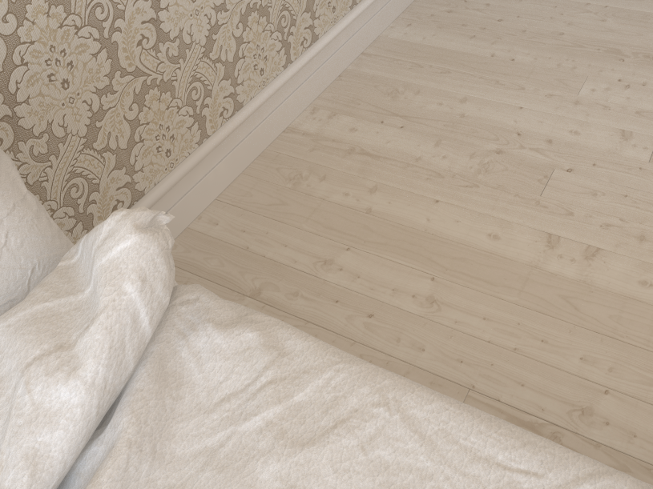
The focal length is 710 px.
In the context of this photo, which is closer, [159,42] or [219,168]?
[159,42]

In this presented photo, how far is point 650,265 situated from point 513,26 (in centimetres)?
106

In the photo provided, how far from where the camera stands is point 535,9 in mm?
2301

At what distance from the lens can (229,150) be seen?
68.5 inches

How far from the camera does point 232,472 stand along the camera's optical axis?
70 centimetres

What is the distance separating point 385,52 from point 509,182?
0.71 metres

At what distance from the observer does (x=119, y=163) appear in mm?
1434

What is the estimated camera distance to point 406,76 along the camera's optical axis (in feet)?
6.80

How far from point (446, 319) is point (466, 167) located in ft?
1.59

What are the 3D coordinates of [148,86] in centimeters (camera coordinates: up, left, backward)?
(33, 37, -143)

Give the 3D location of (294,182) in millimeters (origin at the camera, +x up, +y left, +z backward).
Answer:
(157, 80, -1767)

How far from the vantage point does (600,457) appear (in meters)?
1.20

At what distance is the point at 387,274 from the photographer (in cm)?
152

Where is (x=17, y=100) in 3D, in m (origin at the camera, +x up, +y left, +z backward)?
(0.24, 0.52, -1.17)

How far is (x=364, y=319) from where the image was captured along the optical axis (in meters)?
1.44

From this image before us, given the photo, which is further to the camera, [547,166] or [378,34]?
[378,34]

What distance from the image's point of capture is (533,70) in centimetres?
204

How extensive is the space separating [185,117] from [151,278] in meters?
0.90

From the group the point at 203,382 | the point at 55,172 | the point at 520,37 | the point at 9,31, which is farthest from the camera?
the point at 520,37

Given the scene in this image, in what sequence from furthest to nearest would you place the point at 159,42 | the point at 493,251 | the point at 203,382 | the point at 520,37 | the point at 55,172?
the point at 520,37 → the point at 493,251 → the point at 159,42 → the point at 55,172 → the point at 203,382

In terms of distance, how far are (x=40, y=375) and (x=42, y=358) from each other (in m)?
0.02

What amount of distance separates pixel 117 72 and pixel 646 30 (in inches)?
64.7

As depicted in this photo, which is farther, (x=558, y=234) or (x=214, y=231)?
(x=214, y=231)
